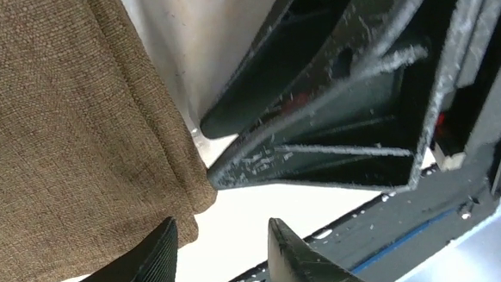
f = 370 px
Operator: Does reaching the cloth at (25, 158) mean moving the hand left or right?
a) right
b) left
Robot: b
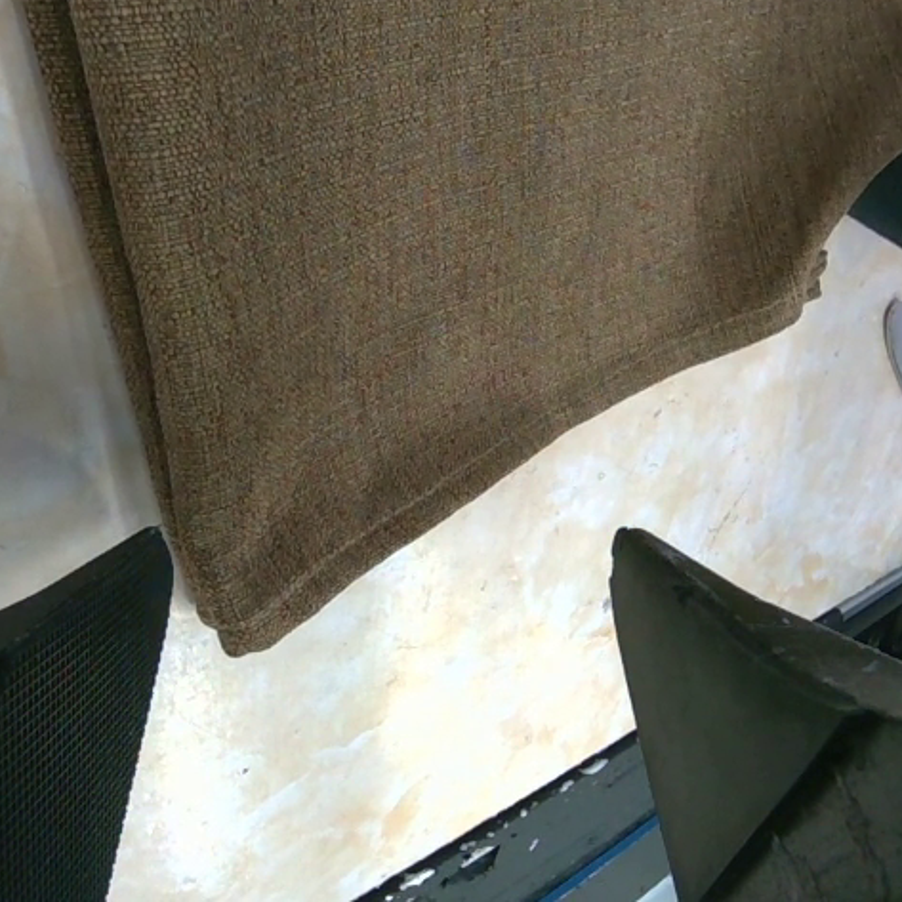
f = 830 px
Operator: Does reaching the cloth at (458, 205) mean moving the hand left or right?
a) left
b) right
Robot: b
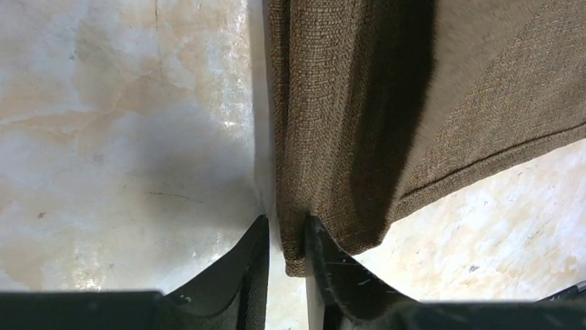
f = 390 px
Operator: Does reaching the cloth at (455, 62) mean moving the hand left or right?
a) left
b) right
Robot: b
